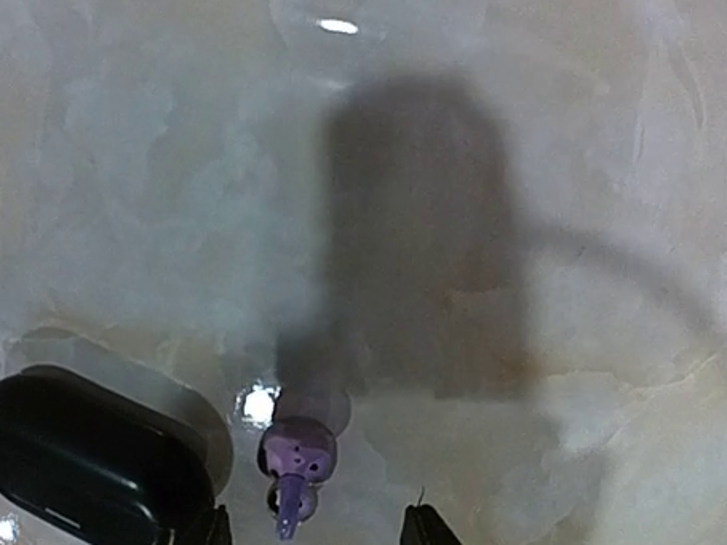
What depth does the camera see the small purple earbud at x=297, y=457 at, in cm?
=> Roughly 11.4 cm
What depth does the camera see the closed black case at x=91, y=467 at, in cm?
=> Roughly 10.6 cm
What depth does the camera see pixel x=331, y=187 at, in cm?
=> Roughly 11.1 cm
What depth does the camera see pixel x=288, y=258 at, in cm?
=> Roughly 11.5 cm
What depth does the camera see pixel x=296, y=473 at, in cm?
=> Roughly 11.4 cm
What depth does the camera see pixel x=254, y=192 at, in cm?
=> Roughly 11.1 cm
